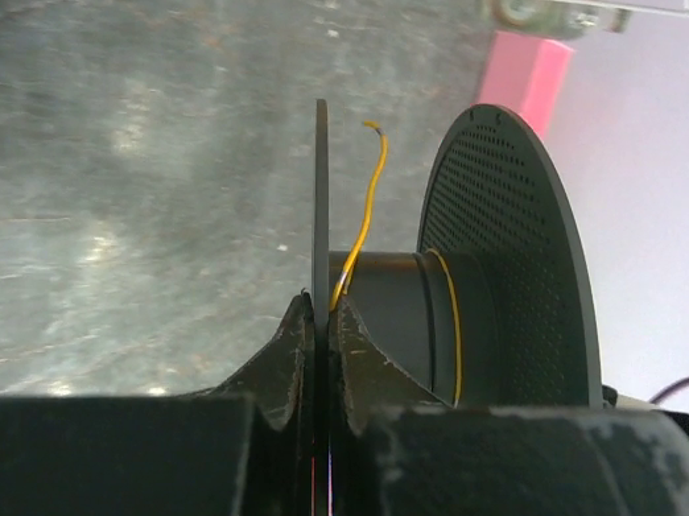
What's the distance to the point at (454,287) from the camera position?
0.178 m or so.

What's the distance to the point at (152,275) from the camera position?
0.387 m or so.

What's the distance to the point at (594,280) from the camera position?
0.840 m or so.

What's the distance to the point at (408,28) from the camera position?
0.537 m or so.

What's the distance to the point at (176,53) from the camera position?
0.327 m or so.

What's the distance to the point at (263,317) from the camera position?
0.531 m or so.

